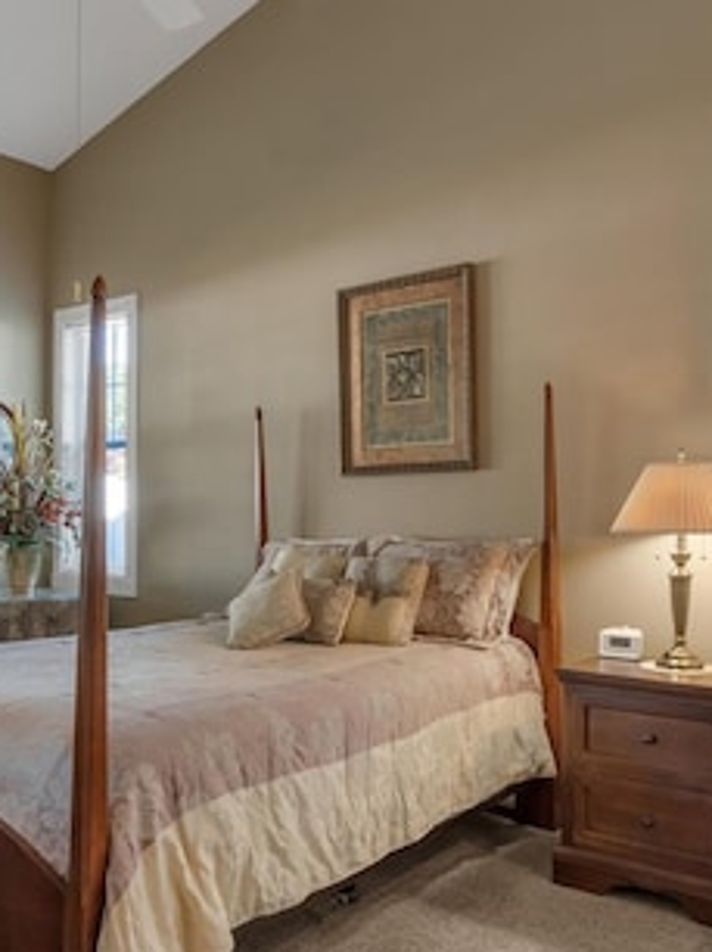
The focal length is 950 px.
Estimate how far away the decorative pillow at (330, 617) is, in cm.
364.1
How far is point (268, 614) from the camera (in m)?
3.617
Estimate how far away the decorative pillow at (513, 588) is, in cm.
379.3
